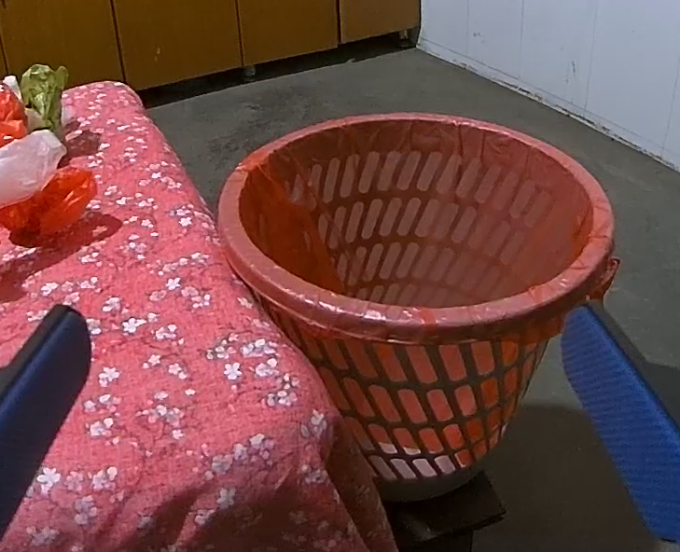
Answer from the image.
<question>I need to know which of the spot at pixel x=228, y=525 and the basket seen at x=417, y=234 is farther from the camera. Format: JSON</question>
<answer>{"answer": "basket seen at x=417, y=234"}</answer>
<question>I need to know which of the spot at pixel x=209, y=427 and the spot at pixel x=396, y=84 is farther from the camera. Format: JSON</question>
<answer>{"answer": "spot at pixel x=396, y=84"}</answer>
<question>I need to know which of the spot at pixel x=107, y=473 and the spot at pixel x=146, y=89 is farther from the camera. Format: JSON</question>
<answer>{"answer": "spot at pixel x=146, y=89"}</answer>
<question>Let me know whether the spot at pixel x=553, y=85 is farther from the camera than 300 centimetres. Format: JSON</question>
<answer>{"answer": false}</answer>
